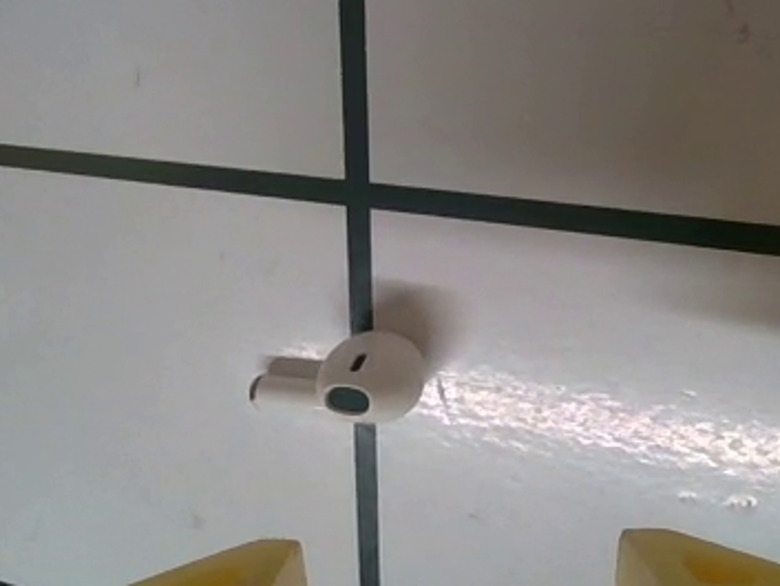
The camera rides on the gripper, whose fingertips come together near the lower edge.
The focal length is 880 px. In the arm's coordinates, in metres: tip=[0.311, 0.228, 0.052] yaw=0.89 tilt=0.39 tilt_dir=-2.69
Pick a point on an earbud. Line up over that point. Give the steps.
Earbud: pixel (367, 381)
Spot straight below the gripper: (552, 413)
Gap right in the picture ≈ -0.025 m
Gap up in the picture ≈ 0.005 m
Picture right, in the arm's axes = (cos(yaw), sin(yaw)) = (cos(0.89), sin(0.89)) = (0.629, 0.777)
Picture up, in the arm's axes = (-sin(yaw), cos(yaw)) = (-0.777, 0.629)
Move = gap right × picture right + gap up × picture up = -0.025 × (0.629, 0.777) + 0.005 × (-0.777, 0.629) = (-0.020, -0.016) m
Target = tip + move = (0.311, 0.228) + (-0.020, -0.016) = (0.291, 0.212) m
Length of the move = √((-0.020)² + (-0.016)²) = 0.026 m
Lined up before the move (within 0.02 m)? 0.026 ≥ 0.02, so no
